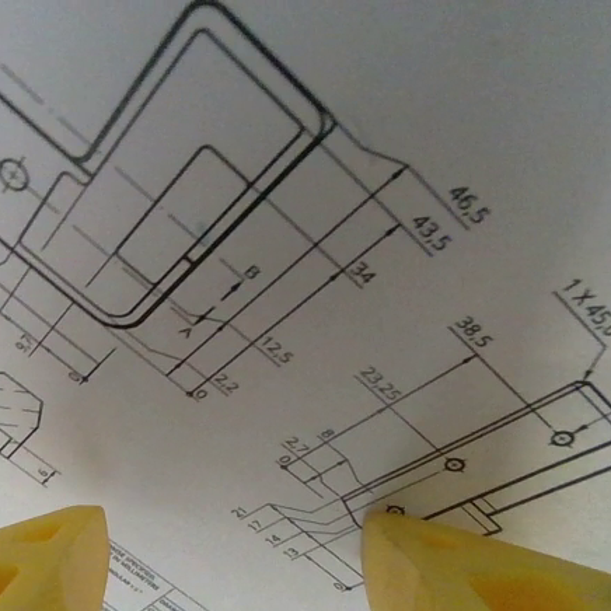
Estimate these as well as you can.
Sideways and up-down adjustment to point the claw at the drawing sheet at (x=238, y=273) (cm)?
Left 0.0cm and up 4.6cm.
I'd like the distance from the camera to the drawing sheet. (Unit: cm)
7.4cm.
